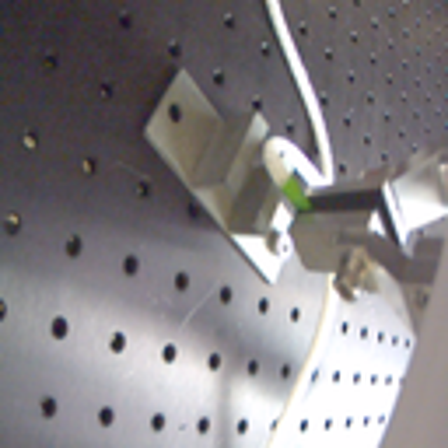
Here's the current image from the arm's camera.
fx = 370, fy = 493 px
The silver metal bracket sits 14.6 cm from the camera.
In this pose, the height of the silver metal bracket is 2.8 cm.
